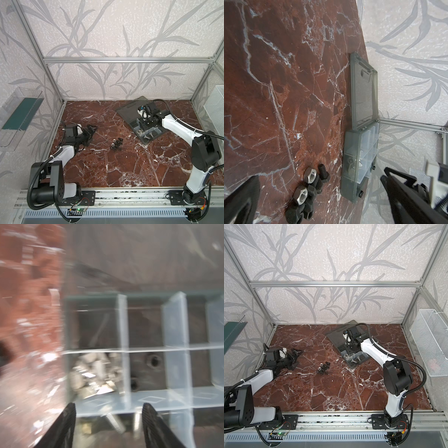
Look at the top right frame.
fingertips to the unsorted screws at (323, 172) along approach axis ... 122 millimeters
